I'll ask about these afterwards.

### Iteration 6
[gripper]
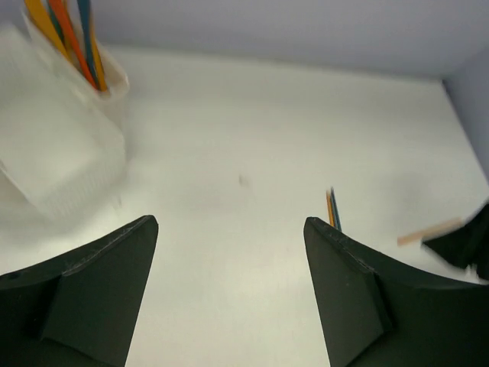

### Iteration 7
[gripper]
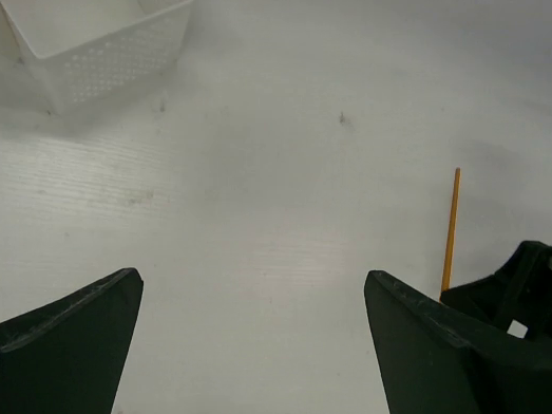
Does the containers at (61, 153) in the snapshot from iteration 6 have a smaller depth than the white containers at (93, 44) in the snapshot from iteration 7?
no
